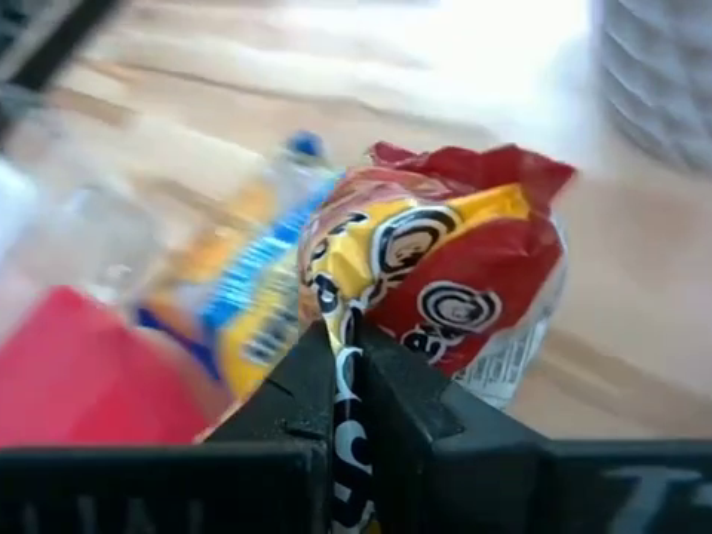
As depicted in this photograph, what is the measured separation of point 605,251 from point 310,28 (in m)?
0.30

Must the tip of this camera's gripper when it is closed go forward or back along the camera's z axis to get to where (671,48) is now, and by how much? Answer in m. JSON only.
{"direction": "forward", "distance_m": 0.070}

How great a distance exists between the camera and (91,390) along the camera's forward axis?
277 mm

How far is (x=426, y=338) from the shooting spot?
112 mm

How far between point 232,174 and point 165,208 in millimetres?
61

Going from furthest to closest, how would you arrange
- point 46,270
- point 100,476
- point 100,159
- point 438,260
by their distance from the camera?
1. point 100,159
2. point 46,270
3. point 438,260
4. point 100,476

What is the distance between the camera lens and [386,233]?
0.10 metres

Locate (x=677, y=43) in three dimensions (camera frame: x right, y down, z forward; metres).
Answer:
(0.109, -0.077, 0.177)

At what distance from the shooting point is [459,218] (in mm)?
103

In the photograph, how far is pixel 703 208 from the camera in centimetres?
21.7

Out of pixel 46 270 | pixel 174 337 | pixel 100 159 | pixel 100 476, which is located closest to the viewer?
pixel 100 476

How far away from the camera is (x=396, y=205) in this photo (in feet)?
0.35

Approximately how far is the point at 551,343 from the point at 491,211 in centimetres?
12.8

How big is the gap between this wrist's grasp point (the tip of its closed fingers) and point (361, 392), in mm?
17

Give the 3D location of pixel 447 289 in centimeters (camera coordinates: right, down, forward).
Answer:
(1.9, 0.5, 10.6)

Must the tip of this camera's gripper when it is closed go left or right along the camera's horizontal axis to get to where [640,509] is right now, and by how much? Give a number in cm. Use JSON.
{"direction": "right", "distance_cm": 2.2}

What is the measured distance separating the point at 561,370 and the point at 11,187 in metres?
0.42

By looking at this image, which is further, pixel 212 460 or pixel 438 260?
pixel 438 260

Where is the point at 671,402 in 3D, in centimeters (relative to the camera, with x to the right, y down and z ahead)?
(11.4, 4.9, 18.8)

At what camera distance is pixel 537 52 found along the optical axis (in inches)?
11.55

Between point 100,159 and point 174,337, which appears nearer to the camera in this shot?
point 174,337

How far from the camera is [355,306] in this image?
0.10 metres

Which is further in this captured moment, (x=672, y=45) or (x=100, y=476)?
(x=672, y=45)

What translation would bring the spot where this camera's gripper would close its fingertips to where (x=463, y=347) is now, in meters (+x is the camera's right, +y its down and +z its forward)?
(0.026, 0.000, 0.007)

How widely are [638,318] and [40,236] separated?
1.474 ft

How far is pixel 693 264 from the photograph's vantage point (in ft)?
0.68

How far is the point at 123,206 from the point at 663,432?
0.38 m
